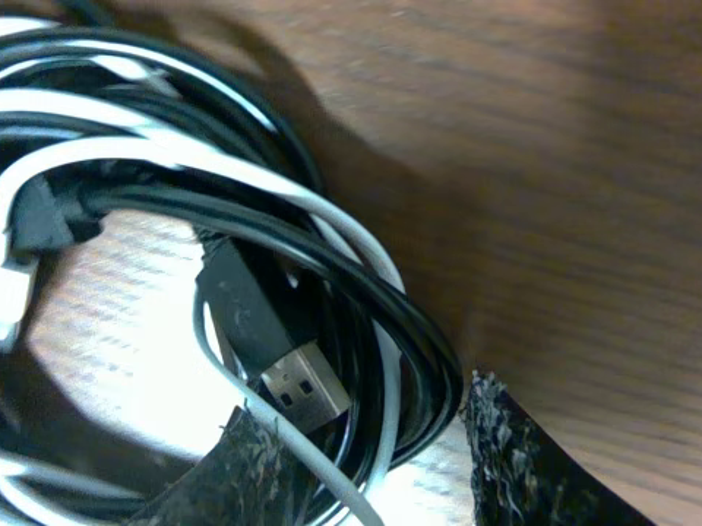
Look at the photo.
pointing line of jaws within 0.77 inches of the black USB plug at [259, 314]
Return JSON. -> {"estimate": false}
